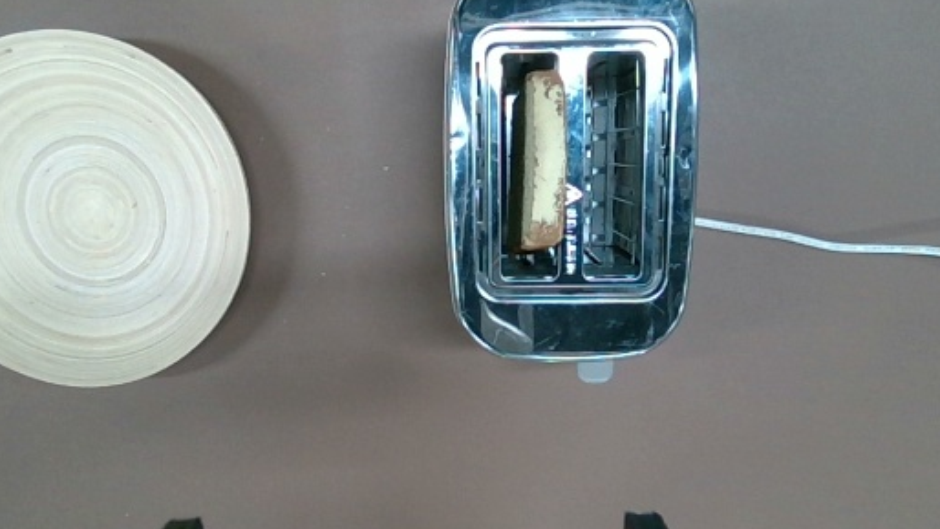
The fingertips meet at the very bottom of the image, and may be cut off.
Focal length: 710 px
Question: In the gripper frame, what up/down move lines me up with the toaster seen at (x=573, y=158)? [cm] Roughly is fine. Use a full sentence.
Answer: The gripper's vertical error to the toaster seen at (x=573, y=158), expressed in its own frame, is 10 centimetres up.

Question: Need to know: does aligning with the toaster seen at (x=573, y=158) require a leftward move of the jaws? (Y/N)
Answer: N

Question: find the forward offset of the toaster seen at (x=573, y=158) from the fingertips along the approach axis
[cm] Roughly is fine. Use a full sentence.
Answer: Projected onto the approach axis, the distance from the fingertips to the toaster seen at (x=573, y=158) comes to 28 centimetres.

